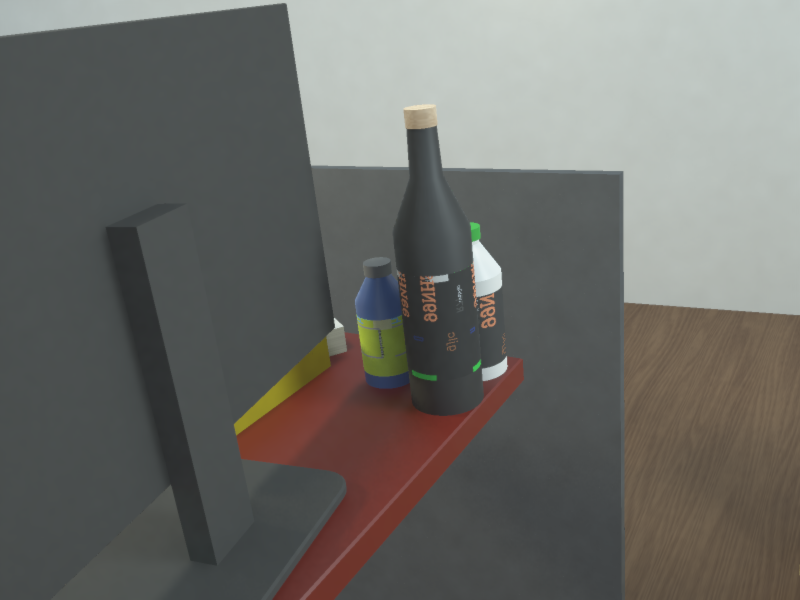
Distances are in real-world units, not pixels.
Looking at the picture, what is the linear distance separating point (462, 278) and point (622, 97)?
97.47 inches

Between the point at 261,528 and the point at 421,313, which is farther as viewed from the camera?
the point at 421,313

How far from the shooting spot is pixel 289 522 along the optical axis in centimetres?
64.3

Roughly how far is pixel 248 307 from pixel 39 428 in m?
0.234

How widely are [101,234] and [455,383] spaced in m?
0.388

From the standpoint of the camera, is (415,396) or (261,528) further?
(415,396)

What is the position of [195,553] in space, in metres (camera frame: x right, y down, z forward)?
(-0.157, 0.195, 0.606)

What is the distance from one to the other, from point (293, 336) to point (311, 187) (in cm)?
14.8

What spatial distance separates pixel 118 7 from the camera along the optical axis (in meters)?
3.867

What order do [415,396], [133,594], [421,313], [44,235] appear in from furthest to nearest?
[415,396], [421,313], [133,594], [44,235]

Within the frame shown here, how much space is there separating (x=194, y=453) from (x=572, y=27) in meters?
2.766

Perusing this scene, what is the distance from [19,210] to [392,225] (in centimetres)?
92.4

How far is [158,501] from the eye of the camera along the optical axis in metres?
0.691

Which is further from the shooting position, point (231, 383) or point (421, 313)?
point (421, 313)

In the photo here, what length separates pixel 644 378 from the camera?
2665 mm

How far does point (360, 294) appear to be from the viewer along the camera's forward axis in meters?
0.842

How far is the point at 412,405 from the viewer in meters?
0.821

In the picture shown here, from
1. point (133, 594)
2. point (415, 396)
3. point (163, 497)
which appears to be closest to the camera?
point (133, 594)

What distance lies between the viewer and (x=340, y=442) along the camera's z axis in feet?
2.521

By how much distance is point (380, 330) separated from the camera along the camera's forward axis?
0.836 meters

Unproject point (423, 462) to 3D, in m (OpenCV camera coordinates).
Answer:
(0.021, 0.149, 0.721)

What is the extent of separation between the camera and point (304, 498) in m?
0.671

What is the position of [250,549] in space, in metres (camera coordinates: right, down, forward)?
(-0.117, 0.195, 0.616)
